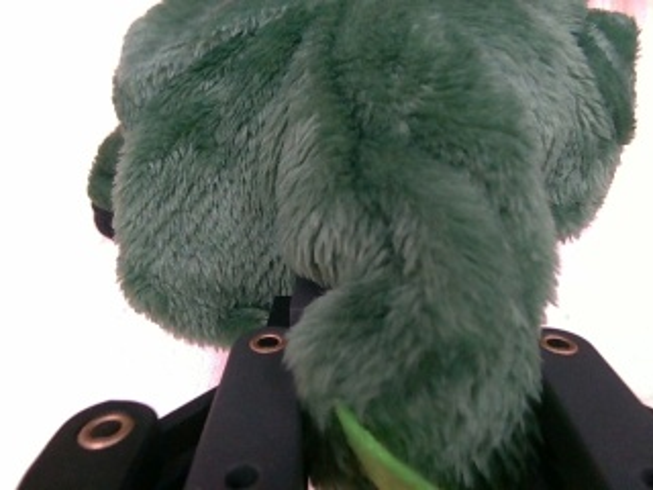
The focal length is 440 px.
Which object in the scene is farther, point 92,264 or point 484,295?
point 92,264

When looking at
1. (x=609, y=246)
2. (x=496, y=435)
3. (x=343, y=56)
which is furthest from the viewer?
(x=609, y=246)

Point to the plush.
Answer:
[364, 194]

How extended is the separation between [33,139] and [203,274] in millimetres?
131

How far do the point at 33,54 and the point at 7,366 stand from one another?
127mm

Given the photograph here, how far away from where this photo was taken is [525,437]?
6.3 centimetres

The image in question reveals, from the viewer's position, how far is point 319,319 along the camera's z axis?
7.1 centimetres

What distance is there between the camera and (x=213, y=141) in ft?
0.302

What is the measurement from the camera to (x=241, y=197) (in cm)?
9.1

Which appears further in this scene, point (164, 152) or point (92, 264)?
point (92, 264)

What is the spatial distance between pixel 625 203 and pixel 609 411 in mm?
139

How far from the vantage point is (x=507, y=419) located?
0.063m

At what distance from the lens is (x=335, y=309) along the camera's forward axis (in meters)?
0.070

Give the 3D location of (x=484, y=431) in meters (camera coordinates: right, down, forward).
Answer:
(0.022, 0.027, 0.062)

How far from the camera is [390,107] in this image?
77 mm

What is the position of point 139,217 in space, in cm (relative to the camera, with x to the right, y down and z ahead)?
(-3.9, -0.6, 9.5)

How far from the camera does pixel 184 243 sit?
94 millimetres
